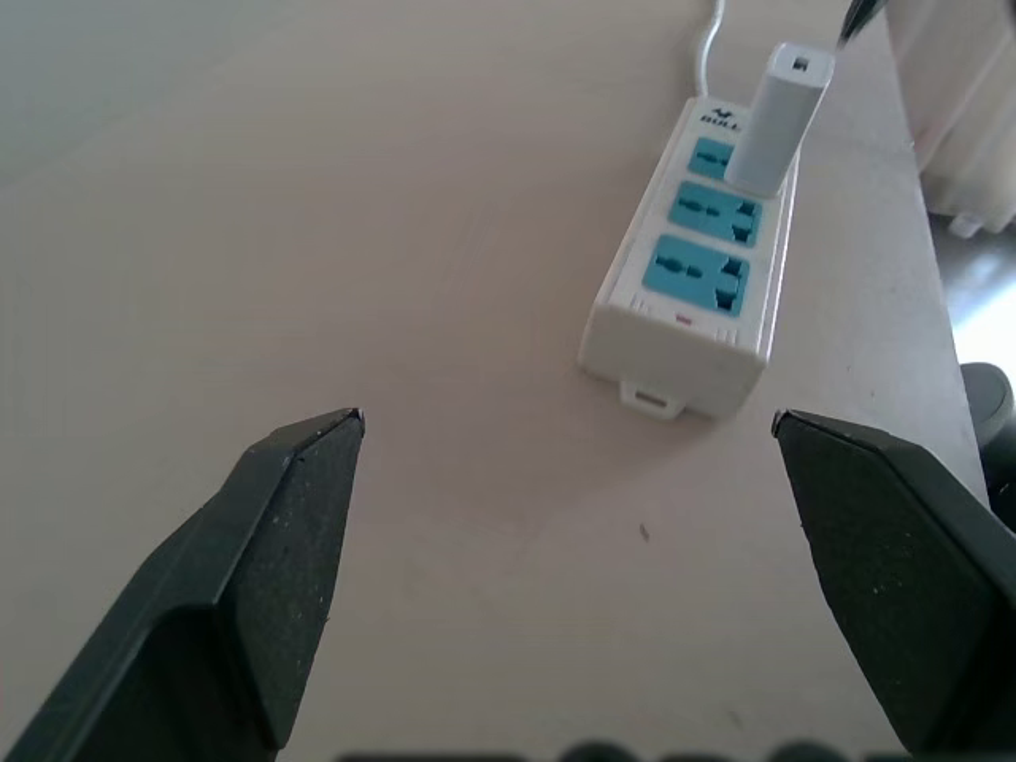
Determine the physical width of the charger seen at (683, 316). (Unit: cm) Round it. Leave out the unit. 6
